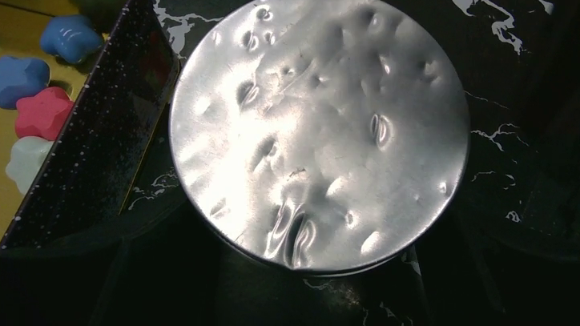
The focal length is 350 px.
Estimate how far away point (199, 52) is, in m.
0.092
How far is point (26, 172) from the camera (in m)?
0.128
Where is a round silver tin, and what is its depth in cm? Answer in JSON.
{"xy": [320, 130], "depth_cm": 8.5}
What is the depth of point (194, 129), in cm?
8.5
